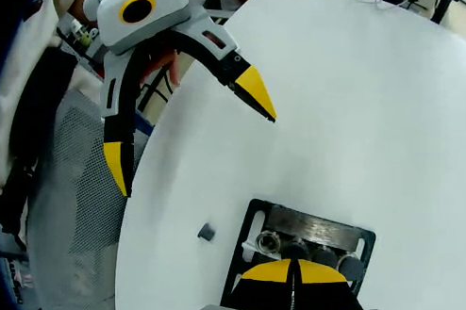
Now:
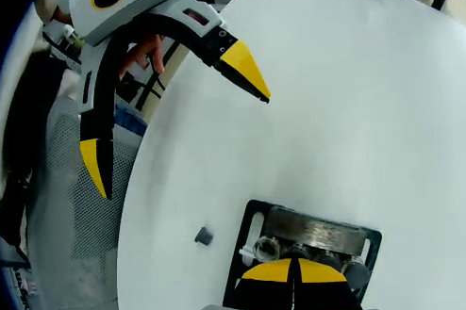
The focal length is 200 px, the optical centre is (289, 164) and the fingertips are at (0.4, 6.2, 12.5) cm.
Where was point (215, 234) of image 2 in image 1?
[217, 230]
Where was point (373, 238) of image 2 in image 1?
[367, 238]
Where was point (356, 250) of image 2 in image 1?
[351, 245]
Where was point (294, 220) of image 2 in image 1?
[294, 216]
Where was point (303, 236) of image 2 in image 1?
[302, 231]
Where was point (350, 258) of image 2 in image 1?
[345, 253]
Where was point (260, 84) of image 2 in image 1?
[268, 106]
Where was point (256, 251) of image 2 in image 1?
[257, 244]
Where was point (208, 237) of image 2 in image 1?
[211, 233]
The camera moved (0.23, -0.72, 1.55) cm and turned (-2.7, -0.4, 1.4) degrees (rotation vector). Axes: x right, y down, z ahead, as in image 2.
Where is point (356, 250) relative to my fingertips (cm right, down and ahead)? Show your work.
In image 1: (351, 245)
Lens distortion: significant, but it mostly cancels in the depth
Corrected for the turn = (351, 245) rotated by (2.7, 0.4, -1.4) degrees = (353, 233)
Shift in y = 233 - 250 = -17 px
Pixels from centre = 233 - 164 = 69 px
Depth = (focal length * move down - pixels from centre * move ahead) / shift = (200 * (-0.72) - 69 * 1.55) / (-17) = (-144 - 106.95) / (-17) = -250.95 / (-17) = 14.8 cm
Right of the camera ~ 5.5 cm
Down from the camera ~ 7.1 cm
From the fingertips = (right, down, depth) - fingertips = (5.5, 7.1, 14.8) - (0.4, 6.2, 12.5) = (5.1, 0.9, 2.3) cm
Between the fingers? no
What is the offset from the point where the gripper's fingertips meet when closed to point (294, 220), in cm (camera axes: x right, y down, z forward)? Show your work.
In image 1: (294, 216)
Lens distortion: small
Corrected for the turn = (294, 216) rotated by (2.7, 0.4, -1.4) degrees = (296, 206)
Shift in y = 206 - 220 = -14 px
Pixels from centre = 206 - 164 = 42 px
Depth = (focal length * move down - pixels from centre * move ahead) / shift = (200 * (-0.72) - 42 * 1.55) / (-14) = (-144 - 65.1) / (-14) = -209.1 / (-14) = 14.9 cm
Right of the camera = (x - centre x) * depth / focal length = (294 - 289) * 14.9 / 200 = 0.4 cm
Down from the camera = (y - centre y) * depth / focal length = (220 - 164) * 14.9 / 200 = 4.2 cm
From the fingertips = (right, down, depth) - fingertips = (0.4, 4.2, 14.9) - (0.4, 6.2, 12.5) = (0.0, -2.0, 2.4) cm
Between the fingers? no
